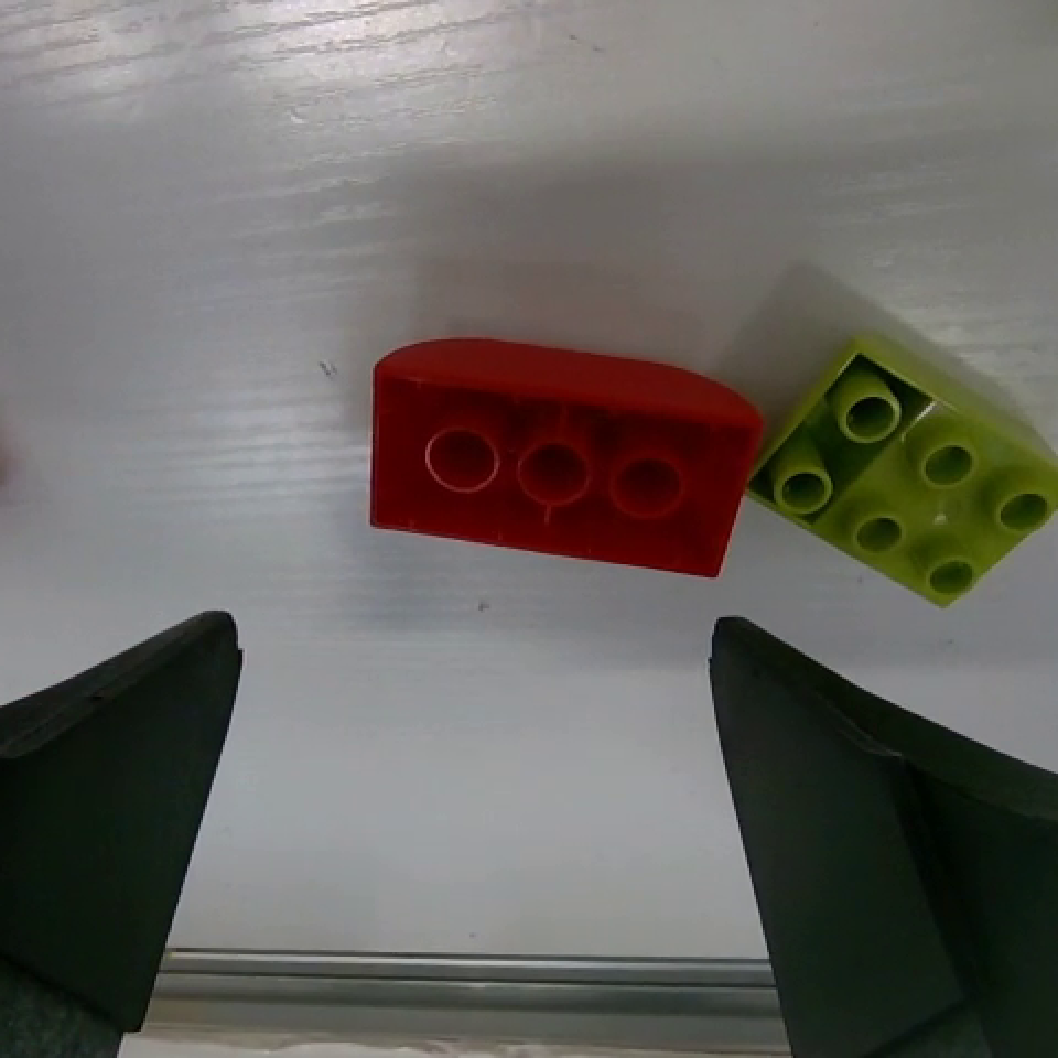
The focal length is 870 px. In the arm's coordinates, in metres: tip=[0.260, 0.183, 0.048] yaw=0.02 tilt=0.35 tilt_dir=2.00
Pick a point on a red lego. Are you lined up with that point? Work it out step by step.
Red lego: pixel (508, 441)
Where the gripper would land: (502, 523)
Error right in the image ≈ 0.004 m
Error up in the image ≈ 0.029 m
Image right, in the arm's axes = (cos(yaw), sin(yaw)) = (cos(0.02), sin(0.02)) = (1.000, 0.020)
Image up, in the arm's axes = (-sin(yaw), cos(yaw)) = (-0.020, 1.000)
Move = error right · image right + error up · image up = 0.004 · (1.000, 0.020) + 0.029 · (-0.020, 1.000) = (0.003, 0.029) m
Target = tip + move = (0.260, 0.183) + (0.003, 0.029) = (0.263, 0.212) m
Length of the move = √(0.003² + 0.029²) = 0.029 m
Lined up (within 0.02 m)? 0.029 ≥ 0.02, so no
